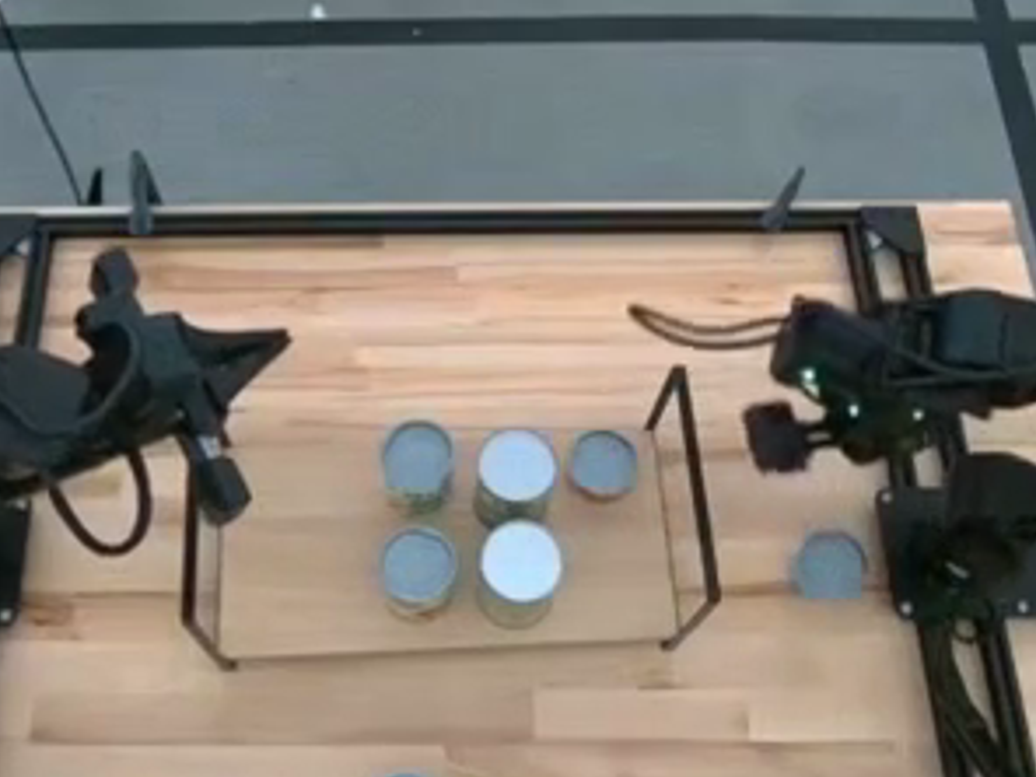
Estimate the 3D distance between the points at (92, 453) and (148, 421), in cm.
4.0
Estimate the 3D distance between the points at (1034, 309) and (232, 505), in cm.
53.8
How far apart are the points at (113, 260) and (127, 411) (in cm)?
10.6
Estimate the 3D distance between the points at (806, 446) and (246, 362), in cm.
46.7
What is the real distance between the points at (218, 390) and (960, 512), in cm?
61.1
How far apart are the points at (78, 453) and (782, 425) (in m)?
0.541
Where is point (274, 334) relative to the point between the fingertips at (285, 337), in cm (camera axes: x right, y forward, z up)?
-0.6, -0.9, 0.2
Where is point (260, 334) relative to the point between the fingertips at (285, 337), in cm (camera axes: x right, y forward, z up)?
-1.4, -1.3, 0.2
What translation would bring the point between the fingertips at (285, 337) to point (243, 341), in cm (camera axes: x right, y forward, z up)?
-2.4, -2.1, -0.3
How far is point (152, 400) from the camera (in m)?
0.623
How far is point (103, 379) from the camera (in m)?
0.644
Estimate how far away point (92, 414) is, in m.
0.650
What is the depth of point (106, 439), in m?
0.648
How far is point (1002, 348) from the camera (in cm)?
72.9
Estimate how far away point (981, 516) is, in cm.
89.5
